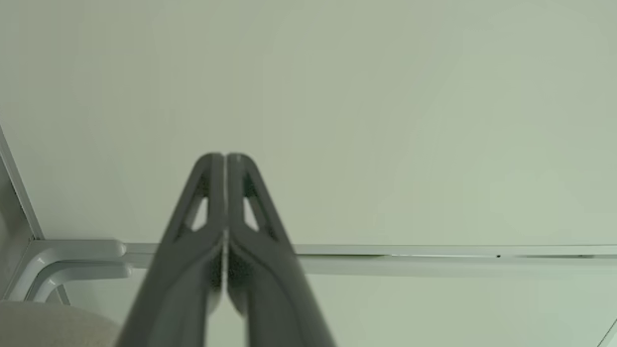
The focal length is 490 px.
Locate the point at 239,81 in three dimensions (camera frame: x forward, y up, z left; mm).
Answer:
(724, 139, 104)

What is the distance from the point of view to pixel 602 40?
713 millimetres

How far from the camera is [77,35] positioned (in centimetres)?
65.6

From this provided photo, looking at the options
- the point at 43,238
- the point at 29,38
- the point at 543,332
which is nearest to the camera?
the point at 29,38

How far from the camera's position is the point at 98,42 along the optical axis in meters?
0.665

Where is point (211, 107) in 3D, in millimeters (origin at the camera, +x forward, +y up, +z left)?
(741, 103, 150)

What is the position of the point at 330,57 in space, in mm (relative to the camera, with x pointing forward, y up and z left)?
(709, 165, -29)

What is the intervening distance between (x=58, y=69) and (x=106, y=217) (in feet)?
0.964

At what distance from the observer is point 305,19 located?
2.221 feet

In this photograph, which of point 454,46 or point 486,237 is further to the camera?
point 486,237

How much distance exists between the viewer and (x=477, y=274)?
0.943 metres

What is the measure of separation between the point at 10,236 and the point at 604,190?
107.4cm

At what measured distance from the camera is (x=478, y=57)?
716mm

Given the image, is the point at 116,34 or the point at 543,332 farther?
the point at 543,332

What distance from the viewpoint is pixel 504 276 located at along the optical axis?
0.950 m

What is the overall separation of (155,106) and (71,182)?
22.5 centimetres

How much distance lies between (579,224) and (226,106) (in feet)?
2.050

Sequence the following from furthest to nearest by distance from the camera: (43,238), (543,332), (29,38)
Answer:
(543,332) > (43,238) > (29,38)

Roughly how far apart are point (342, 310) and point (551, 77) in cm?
53.2

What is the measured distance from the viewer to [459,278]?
0.940m

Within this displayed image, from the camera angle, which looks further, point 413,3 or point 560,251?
point 560,251

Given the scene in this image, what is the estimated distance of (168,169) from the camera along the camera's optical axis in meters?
0.798

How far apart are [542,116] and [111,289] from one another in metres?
0.819
